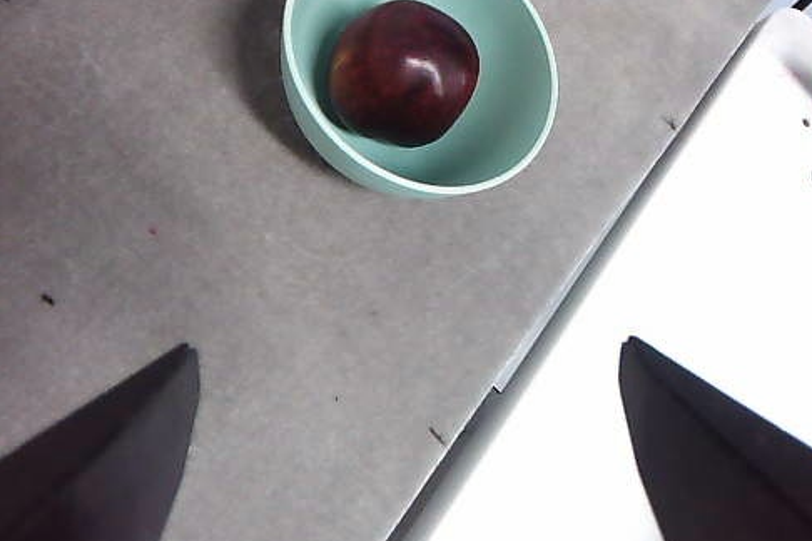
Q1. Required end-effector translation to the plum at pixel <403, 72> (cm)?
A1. left 0.4cm, then up 0.7cm, then forward 18.6cm

